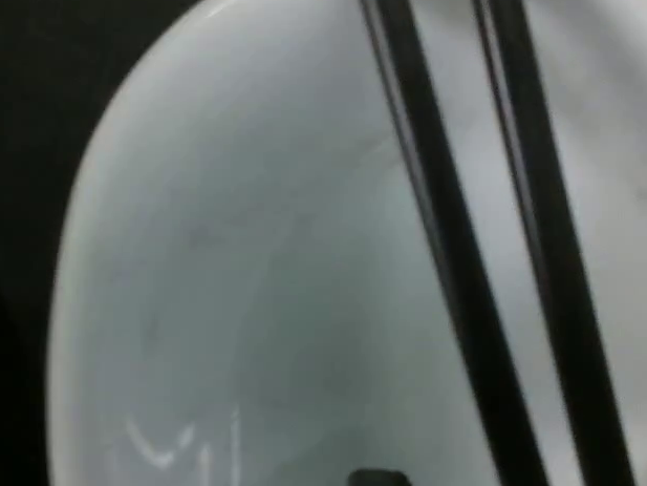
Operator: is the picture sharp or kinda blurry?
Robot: it's pretty soft and blurry, with dim lighting and a few shiny reflections.
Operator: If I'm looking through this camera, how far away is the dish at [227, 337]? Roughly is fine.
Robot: 5 inches
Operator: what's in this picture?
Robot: a close-up of a smooth, glossy white dish-like object with a rounded edge on a dark background, with two dark straight bars running across it.
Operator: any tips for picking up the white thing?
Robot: grip it gently by its rim, since the glossy surface could be slippery.
